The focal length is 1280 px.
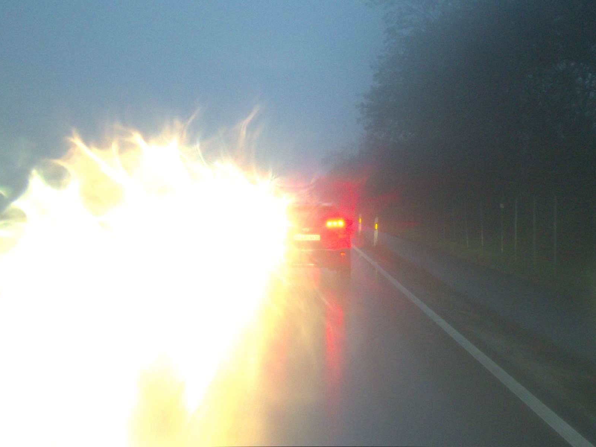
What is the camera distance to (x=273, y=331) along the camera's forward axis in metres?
23.9

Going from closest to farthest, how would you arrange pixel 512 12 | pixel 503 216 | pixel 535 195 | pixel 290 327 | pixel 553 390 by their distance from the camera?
pixel 553 390
pixel 290 327
pixel 512 12
pixel 535 195
pixel 503 216

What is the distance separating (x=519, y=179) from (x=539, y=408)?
135 ft

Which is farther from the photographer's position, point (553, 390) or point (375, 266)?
point (375, 266)

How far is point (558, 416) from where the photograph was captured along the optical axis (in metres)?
9.24

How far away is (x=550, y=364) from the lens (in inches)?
521

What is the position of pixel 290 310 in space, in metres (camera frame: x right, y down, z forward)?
(-0.14, 1.61, 23.98)

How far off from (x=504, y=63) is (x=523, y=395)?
20572mm

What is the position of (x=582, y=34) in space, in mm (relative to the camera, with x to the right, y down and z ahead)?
(6011, -3971, 26842)

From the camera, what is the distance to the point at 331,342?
78.4ft

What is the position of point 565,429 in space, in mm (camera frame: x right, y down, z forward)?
(1819, 1391, 8650)

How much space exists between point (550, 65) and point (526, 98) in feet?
27.7

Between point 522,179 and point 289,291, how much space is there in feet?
92.1

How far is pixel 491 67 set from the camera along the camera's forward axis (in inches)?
1256

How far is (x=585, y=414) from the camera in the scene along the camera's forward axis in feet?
32.3

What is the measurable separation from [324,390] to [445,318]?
6770 millimetres

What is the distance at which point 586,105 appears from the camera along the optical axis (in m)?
35.6

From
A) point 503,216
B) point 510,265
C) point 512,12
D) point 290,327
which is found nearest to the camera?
point 290,327

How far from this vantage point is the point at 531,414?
9921 mm

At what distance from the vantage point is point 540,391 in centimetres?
991

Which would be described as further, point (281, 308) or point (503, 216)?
point (503, 216)

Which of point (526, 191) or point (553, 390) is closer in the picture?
point (553, 390)

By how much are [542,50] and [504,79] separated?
5.03 feet
